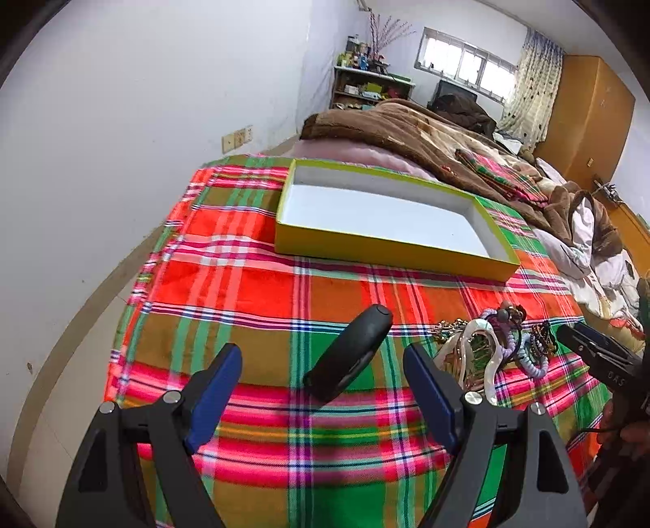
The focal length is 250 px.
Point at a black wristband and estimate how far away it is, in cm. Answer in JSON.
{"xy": [349, 358], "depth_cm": 11.9}
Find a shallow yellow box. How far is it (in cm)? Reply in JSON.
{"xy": [386, 248], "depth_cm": 21.2}
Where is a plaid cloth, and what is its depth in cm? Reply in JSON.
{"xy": [244, 293], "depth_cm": 18.7}
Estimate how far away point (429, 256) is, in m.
0.218
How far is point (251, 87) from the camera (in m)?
0.943
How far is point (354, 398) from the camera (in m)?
0.150
